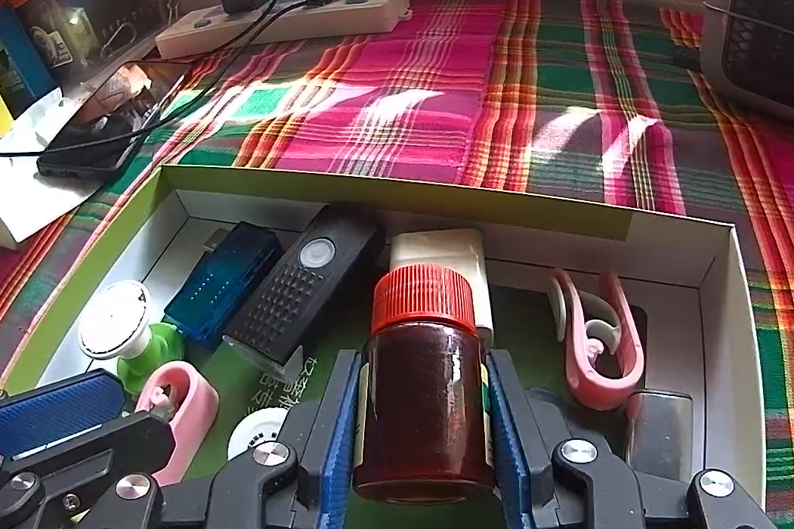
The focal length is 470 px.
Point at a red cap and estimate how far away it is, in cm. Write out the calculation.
Position in the image: (423, 291)
Endpoints: (373, 299), (472, 298)
Span in pixels = sqrt((472 - 373)^2 + (299 - 298)^2) = 99 px
Actual span ≈ 2.5 cm
Depth = focal length * actual span / span in pixels = 470 * 2.5 / 99 = 11.9 cm
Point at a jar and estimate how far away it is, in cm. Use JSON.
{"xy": [423, 448], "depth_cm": 8.9}
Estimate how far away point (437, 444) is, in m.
0.089
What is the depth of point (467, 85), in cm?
27.9
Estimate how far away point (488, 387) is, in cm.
10.5
